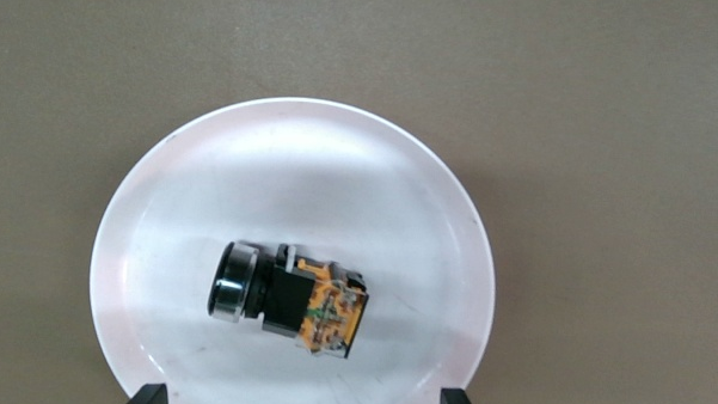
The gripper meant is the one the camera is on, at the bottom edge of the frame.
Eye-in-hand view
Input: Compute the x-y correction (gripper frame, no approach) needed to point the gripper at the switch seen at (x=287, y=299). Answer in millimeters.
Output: 11 millimeters to the left, 25 millimeters up
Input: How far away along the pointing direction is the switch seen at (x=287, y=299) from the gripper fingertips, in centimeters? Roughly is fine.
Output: 4 centimeters
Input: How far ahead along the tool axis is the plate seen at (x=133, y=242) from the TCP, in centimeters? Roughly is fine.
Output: 6 centimeters
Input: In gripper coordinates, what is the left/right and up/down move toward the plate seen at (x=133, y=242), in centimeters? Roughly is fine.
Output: 8 centimeters to the left, 5 centimeters up
